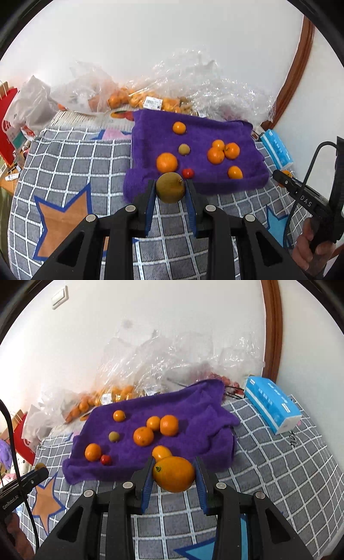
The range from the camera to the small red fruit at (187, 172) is 0.241 m.
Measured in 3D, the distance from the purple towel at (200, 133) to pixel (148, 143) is 0.160 m.
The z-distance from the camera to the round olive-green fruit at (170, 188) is 0.106 m.
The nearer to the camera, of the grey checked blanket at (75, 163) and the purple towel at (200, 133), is the grey checked blanket.
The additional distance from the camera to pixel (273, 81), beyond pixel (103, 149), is 0.179 m.
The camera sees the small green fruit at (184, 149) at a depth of 0.286 m.
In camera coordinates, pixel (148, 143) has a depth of 0.274 m.
